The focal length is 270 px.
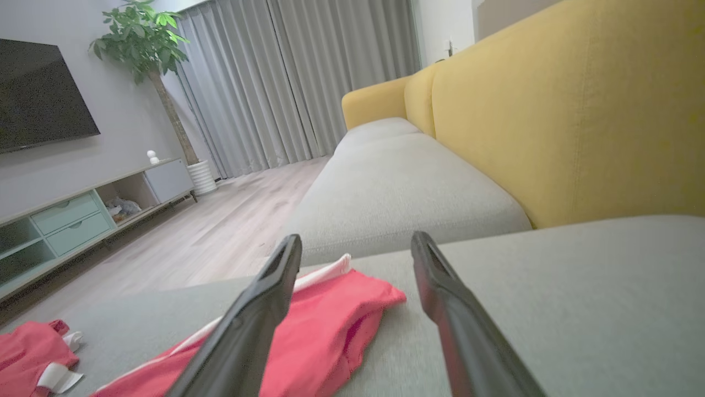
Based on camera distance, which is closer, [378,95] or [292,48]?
[378,95]

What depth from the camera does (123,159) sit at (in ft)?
8.217

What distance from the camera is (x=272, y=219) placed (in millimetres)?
1821

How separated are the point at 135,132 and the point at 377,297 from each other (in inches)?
133.65

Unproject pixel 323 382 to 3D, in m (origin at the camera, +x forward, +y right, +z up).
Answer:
(0.204, -0.022, -0.122)

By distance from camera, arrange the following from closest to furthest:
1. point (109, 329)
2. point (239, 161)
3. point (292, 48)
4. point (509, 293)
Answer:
point (509, 293)
point (109, 329)
point (292, 48)
point (239, 161)

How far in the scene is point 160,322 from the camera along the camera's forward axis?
0.372 metres

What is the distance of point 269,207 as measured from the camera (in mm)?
2111

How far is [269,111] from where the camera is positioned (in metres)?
3.474

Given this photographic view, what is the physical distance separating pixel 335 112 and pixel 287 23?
1.095 metres

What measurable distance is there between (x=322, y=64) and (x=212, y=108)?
1.537 meters

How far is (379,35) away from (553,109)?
3270 millimetres

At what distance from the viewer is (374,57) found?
316.8 centimetres

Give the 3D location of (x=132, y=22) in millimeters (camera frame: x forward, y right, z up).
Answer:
(2402, -2042, 1838)

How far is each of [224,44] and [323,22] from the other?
3.977 ft

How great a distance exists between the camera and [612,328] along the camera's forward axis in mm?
209

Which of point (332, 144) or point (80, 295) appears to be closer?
point (80, 295)

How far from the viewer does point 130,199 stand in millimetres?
2410

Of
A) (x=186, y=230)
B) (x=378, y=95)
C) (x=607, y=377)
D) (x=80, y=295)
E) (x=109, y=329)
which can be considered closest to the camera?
(x=607, y=377)

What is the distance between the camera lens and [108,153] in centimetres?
237.7

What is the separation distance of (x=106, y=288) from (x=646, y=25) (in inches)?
86.45

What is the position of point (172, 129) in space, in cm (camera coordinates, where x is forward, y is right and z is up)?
(314.8, -211.2, 107.7)

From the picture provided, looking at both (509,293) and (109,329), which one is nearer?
(509,293)
